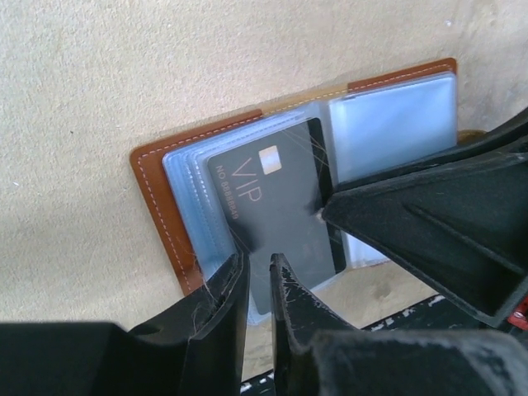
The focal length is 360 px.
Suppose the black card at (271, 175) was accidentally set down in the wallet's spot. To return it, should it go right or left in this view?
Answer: Left.
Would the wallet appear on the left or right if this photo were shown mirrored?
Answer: Left.
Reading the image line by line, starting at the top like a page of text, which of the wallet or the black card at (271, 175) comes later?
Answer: The black card.
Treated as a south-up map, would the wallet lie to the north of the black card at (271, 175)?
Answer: No.
